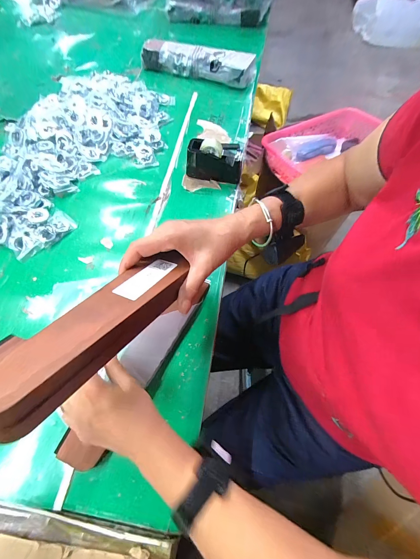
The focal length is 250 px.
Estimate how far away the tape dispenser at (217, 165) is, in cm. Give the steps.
Edge pixels: (186, 157), (242, 165)
Real size ≈ 11.8 cm
Apparent size = √((242 − 186)² + (165 − 157)²) = 57 px
Distance = focal length × real size ÷ apparent size = 250 × 11.8 ÷ 57 = 51.8 cm
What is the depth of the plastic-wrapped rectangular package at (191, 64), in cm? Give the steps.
Edge pixels: (141, 55), (255, 72)
Real size ≈ 31.8 cm
Apparent size = √((255 − 141)² + (72 − 55)²) = 115 px
Distance = focal length × real size ÷ apparent size = 250 × 31.8 ÷ 115 = 69.1 cm
